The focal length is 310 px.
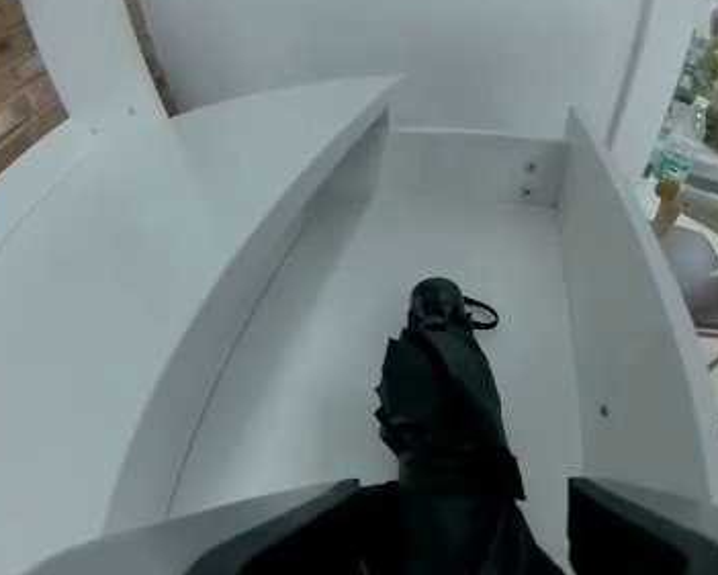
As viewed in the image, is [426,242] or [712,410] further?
[426,242]

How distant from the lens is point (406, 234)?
31.9 cm

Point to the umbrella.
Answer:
[453,481]

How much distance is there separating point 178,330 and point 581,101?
28.48 inches

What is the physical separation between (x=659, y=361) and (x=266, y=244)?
0.187 meters

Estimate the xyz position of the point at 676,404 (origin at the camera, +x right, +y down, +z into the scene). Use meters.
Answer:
(0.113, 0.041, 0.068)

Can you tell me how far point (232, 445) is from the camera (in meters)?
0.211

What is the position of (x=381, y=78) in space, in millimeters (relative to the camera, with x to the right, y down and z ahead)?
(12, -228, 318)

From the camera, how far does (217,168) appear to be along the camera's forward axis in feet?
0.731

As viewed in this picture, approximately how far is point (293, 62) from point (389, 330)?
67.8 cm

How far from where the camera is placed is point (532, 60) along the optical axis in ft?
1.546

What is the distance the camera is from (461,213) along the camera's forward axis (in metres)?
0.325

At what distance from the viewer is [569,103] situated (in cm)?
48.7

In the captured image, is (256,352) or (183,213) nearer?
(183,213)

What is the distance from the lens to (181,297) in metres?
0.132

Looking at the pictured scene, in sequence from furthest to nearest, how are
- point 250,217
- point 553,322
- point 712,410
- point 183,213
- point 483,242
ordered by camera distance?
point 483,242 → point 553,322 → point 183,213 → point 250,217 → point 712,410

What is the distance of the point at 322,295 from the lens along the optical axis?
0.937 feet

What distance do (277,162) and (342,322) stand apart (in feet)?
0.420
